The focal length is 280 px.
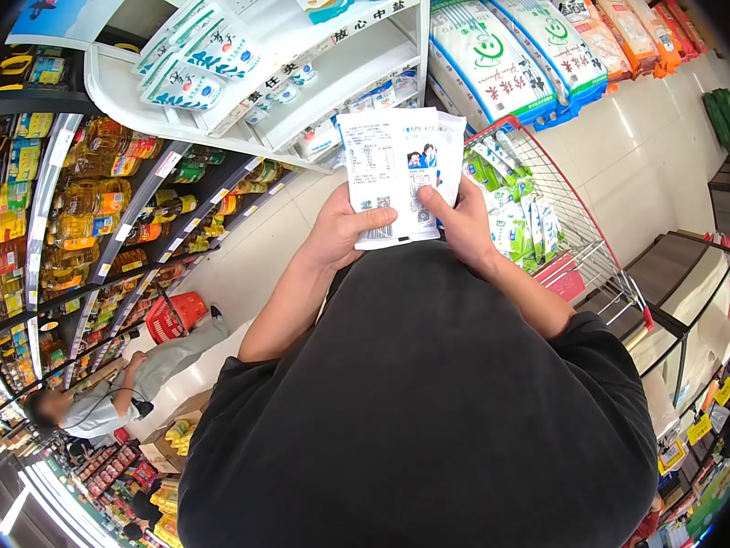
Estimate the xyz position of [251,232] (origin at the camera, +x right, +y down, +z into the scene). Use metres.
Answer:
(-0.711, -0.263, 1.655)

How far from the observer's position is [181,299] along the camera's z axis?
1.708m

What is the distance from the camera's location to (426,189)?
0.979ft

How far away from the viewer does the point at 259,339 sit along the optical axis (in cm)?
37.1

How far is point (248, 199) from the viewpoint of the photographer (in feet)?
4.869

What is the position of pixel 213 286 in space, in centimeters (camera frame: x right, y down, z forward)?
(-108.8, 8.8, 181.7)

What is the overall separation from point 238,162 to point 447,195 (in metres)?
0.954

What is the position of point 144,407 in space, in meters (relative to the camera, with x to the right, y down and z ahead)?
(-1.199, 0.730, 1.047)

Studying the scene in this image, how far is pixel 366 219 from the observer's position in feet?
0.983

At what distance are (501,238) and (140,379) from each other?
176.0 cm

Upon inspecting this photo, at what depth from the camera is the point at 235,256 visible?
173.5 centimetres

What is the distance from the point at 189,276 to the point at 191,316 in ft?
0.964

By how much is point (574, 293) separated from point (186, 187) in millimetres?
1594

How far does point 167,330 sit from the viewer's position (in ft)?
5.656

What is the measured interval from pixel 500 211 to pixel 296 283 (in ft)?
2.616

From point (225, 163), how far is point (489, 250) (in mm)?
1069

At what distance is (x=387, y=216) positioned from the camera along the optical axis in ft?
1.007

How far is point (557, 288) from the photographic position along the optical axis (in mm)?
773
